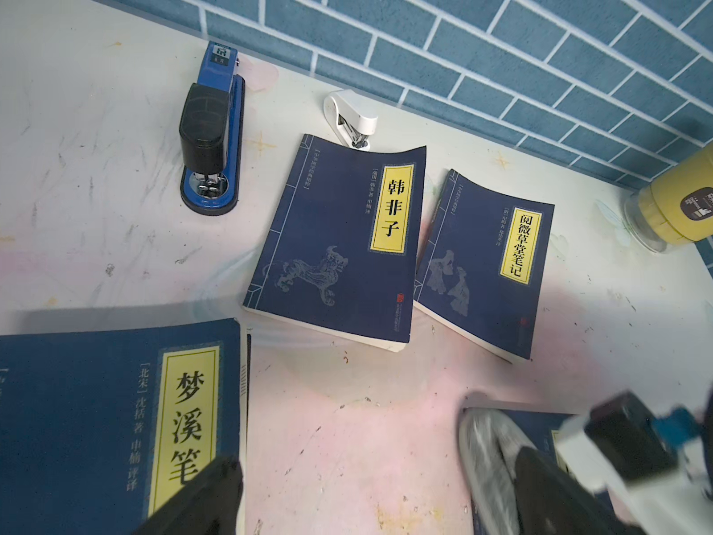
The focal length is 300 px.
Q1. If the small white stapler located at (x=350, y=114) were pushed sideways until it fit snugly against the blue stapler located at (x=213, y=110), which way would it travel in the photo, right or left?
A1. Left.

Q2. To spot the blue stapler located at (x=213, y=110) near the end of an edge-to-edge sweep of the photo, should the sweep begin at the left or right edge?
A2. Right.

Q3. If a gradient fades the image to black at its top edge, which of the small white stapler located at (x=350, y=114) or the book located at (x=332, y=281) would be dimmed more?
A3. The small white stapler.

